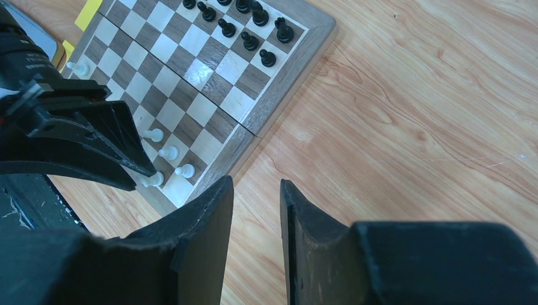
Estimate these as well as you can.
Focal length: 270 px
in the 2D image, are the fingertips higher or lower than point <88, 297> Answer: Higher.
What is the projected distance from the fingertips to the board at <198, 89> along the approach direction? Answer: 17.2 centimeters.
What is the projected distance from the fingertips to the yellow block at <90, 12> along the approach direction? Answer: 30.1 centimeters.
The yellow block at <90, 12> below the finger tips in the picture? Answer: No.
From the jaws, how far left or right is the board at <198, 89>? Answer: Left 7.2 centimeters.
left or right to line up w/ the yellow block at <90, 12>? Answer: Left.
